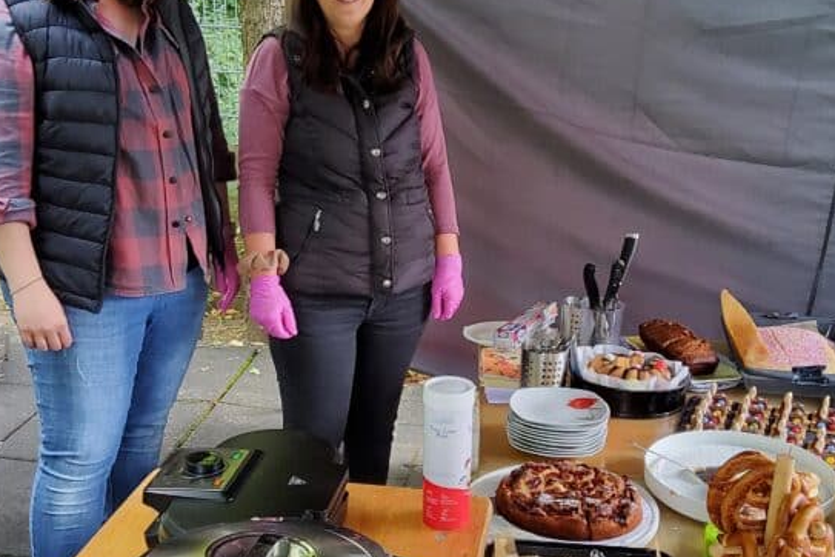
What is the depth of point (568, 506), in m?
1.966
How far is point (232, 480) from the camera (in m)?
1.433
